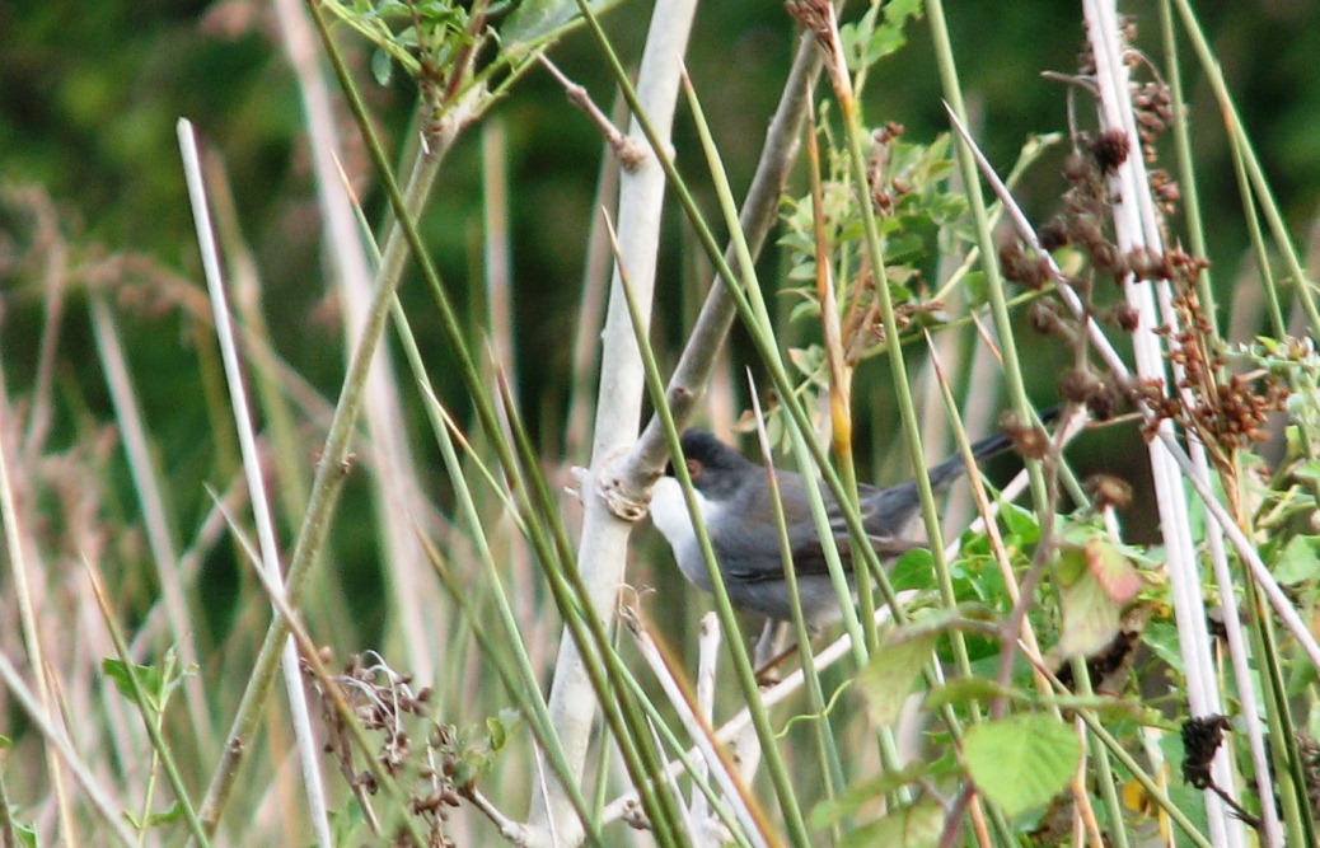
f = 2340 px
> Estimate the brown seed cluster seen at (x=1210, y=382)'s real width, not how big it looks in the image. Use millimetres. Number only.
39
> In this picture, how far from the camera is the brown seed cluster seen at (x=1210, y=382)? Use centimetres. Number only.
73.7
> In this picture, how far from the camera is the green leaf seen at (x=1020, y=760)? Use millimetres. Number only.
670
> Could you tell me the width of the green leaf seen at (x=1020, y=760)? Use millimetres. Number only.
33
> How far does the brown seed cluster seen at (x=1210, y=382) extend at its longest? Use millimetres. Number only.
61
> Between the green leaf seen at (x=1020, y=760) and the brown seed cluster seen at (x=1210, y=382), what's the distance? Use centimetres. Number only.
14.6
